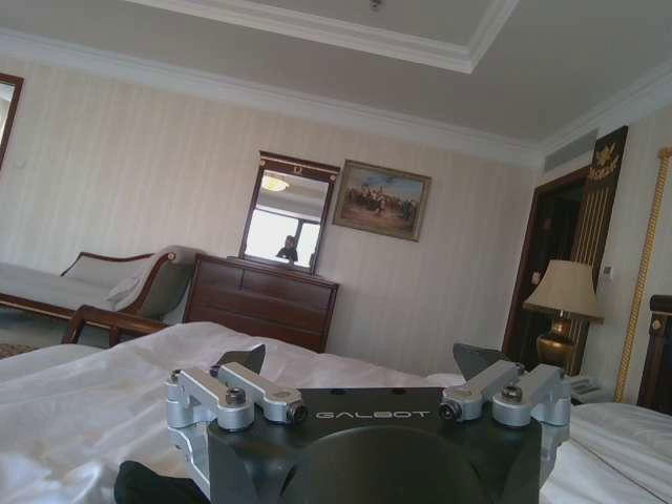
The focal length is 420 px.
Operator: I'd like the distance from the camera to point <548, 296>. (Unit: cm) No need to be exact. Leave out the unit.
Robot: 230
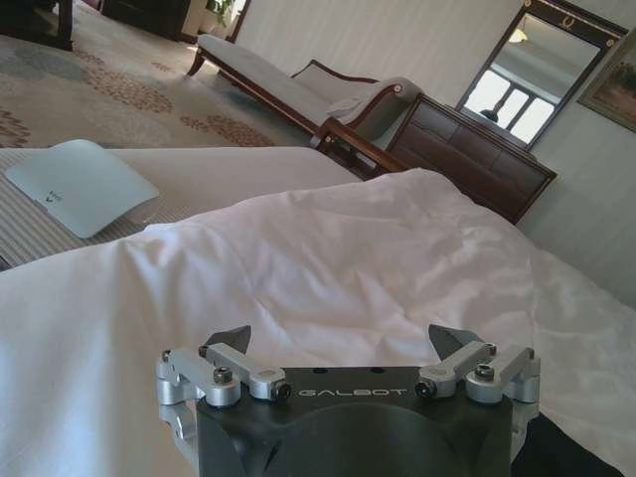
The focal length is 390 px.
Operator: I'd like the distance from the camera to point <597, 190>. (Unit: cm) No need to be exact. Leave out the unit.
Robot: 290
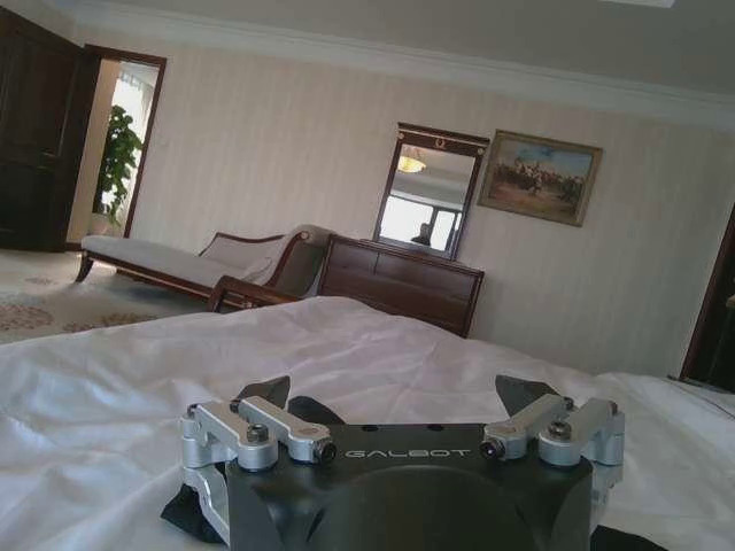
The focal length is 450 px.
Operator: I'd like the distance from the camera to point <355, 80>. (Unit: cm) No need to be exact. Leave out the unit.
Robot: 362
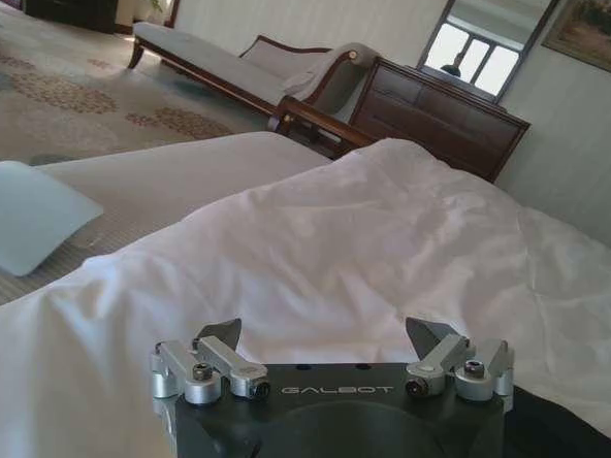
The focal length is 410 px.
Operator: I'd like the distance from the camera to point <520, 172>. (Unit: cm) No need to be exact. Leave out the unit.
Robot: 309
